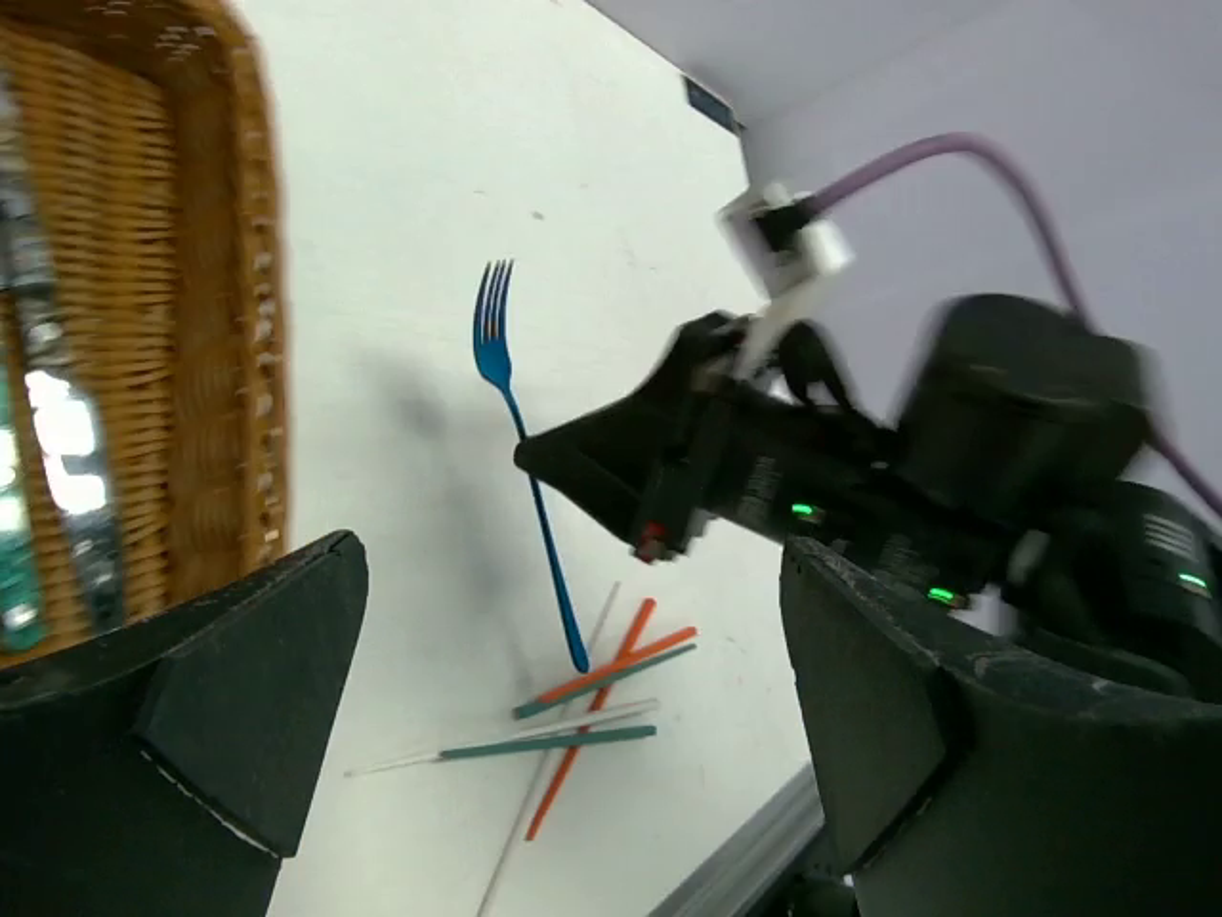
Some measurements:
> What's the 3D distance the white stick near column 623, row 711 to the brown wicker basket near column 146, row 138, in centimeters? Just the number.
41
